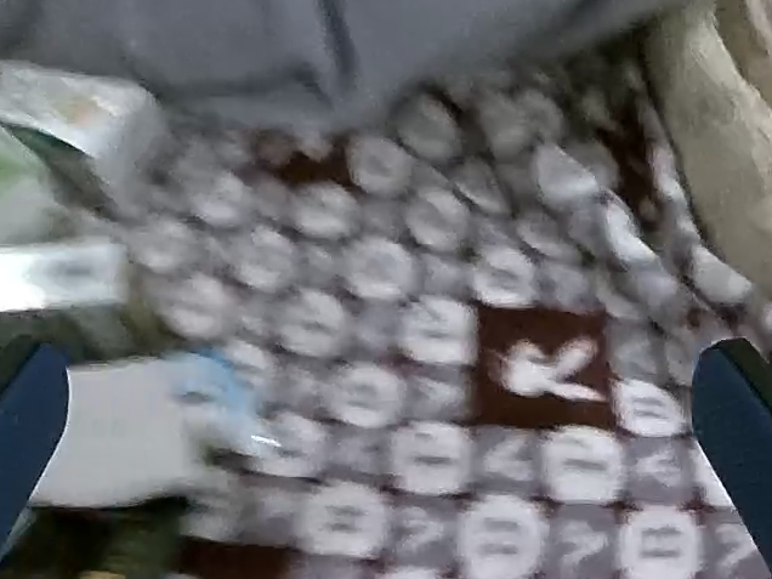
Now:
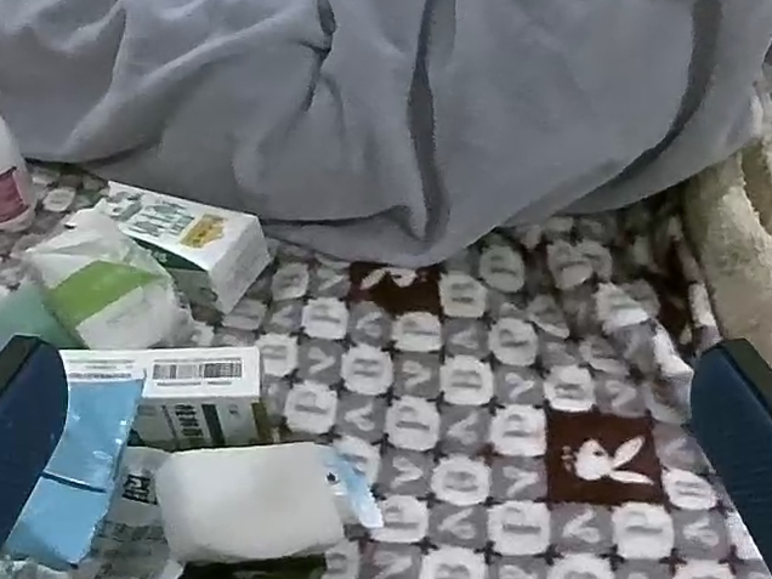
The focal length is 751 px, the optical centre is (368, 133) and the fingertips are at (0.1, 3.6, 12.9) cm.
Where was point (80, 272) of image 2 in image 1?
out of view
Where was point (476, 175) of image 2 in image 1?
[384, 20]
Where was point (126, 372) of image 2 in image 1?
out of view
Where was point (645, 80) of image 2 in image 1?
out of view
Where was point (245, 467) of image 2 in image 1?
[108, 391]
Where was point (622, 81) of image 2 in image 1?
out of view
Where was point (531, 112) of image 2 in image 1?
out of view
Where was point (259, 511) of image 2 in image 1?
[116, 447]
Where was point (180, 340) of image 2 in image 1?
[43, 234]
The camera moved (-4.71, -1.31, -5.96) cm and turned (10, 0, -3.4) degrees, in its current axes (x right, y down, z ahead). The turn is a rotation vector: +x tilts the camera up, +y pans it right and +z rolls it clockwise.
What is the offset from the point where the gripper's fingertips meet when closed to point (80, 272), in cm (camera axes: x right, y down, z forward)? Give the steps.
Same point in image 1: out of view, so can't triangulate
Depth by eye ≈ 33.7 cm
Right of the camera ≈ -13.8 cm
Down from the camera ≈ 6.7 cm
From the fingertips = (right, down, depth) - fingertips = (-13.8, 6.7, 33.7) - (0.1, 3.6, 12.9) = (-13.9, 3.1, 20.8) cm
Is that point where the fingertips would close? no
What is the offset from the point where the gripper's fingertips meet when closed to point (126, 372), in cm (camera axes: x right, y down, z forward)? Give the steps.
Same point in image 1: out of view, so can't triangulate
Depth by eye ≈ 29.8 cm
Right of the camera ≈ -10.3 cm
Down from the camera ≈ 10.2 cm
From the fingertips = (right, down, depth) - fingertips = (-10.3, 10.2, 29.8) - (0.1, 3.6, 12.9) = (-10.4, 6.6, 16.9) cm
Is that point where the fingertips would close? no
